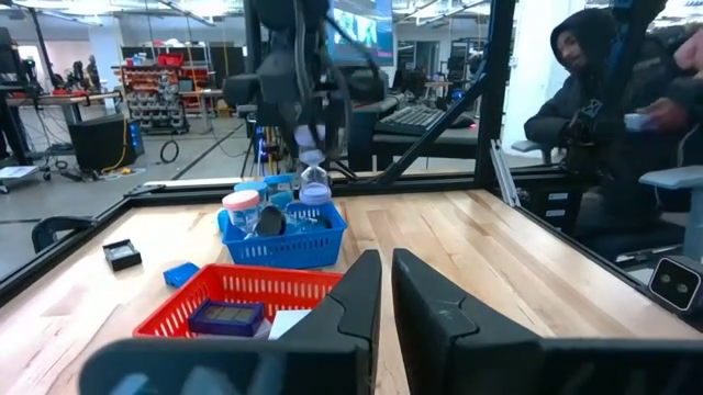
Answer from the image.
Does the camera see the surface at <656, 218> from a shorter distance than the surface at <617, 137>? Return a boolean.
False
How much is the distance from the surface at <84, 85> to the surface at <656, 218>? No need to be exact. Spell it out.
Five hundred fifty-two centimetres.
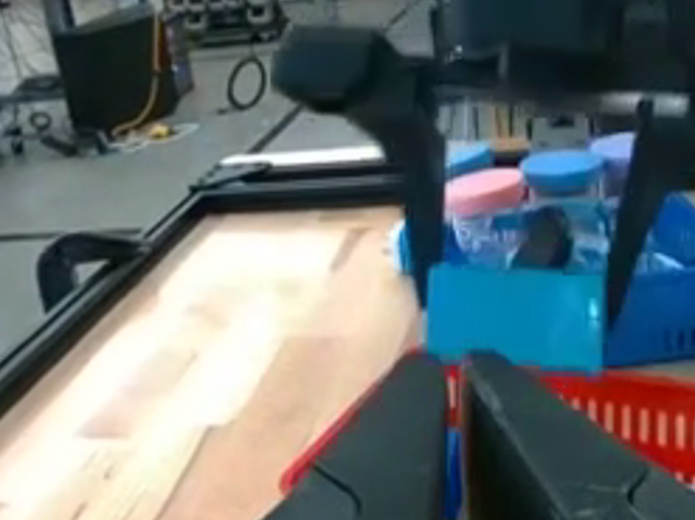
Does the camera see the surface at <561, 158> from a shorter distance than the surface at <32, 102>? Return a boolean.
True
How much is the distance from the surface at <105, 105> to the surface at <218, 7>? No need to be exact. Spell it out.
One hundred fifteen centimetres.
